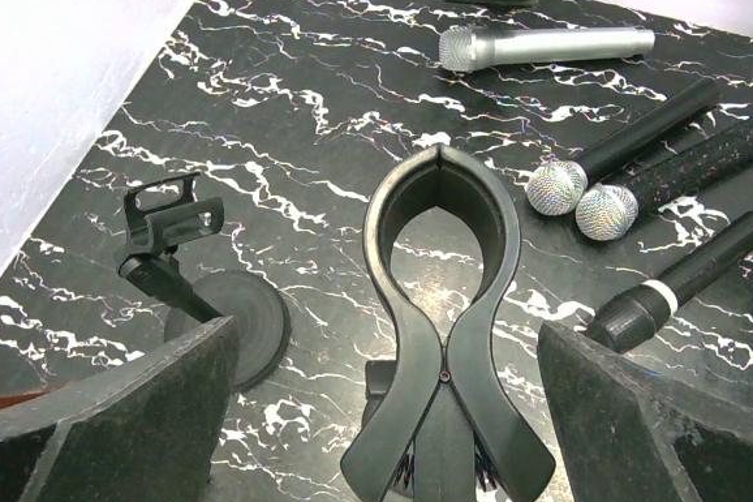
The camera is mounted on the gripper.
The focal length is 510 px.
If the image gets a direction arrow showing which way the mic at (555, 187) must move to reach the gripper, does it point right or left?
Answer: Left.
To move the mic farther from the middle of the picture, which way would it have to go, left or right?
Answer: Right.
